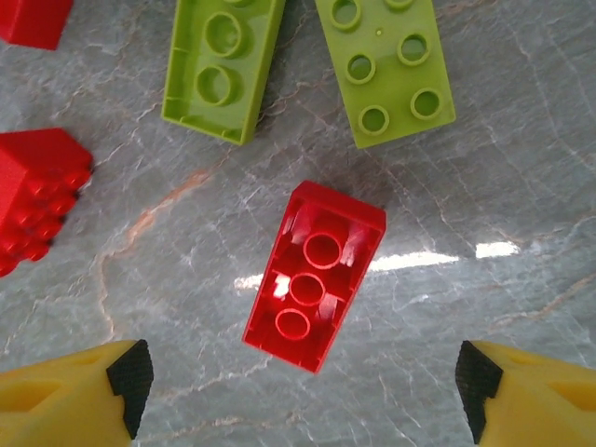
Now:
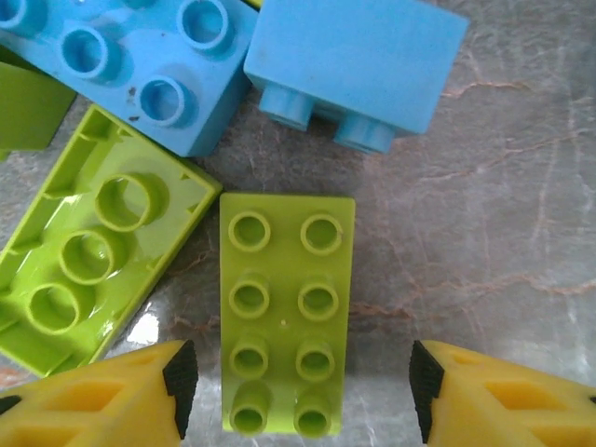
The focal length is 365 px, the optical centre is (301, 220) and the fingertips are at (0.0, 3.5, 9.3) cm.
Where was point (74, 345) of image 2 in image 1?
[231, 120]
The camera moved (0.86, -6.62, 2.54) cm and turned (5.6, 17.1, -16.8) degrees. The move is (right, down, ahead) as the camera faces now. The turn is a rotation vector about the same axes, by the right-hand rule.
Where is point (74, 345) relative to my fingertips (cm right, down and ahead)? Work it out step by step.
Match in image 1: (231, 120)
Lens distortion: small
Without the rotation = (231, 120) rotated by (-5.6, -17.1, 16.8) degrees = (143, 116)
Shift in y = 116 - 345 = -229 px
Pixels from centre = 116 - 220 = -104 px
Depth = (focal length * move down - pixels from centre * move ahead) / shift = (365 * (-6.62) - (-104) * 2.54) / (-229) = (-2416.3 - (-264.16)) / (-229) = -2152.14 / (-229) = 9.4 cm
Right of the camera ~ -6.0 cm
Down from the camera ~ 3.3 cm
Offset = (right, down, depth) - fingertips = (-6.0, 3.3, 9.4) - (0.0, 3.5, 9.3) = (-6.0, -0.2, 0.1) cm
Between the fingers? no
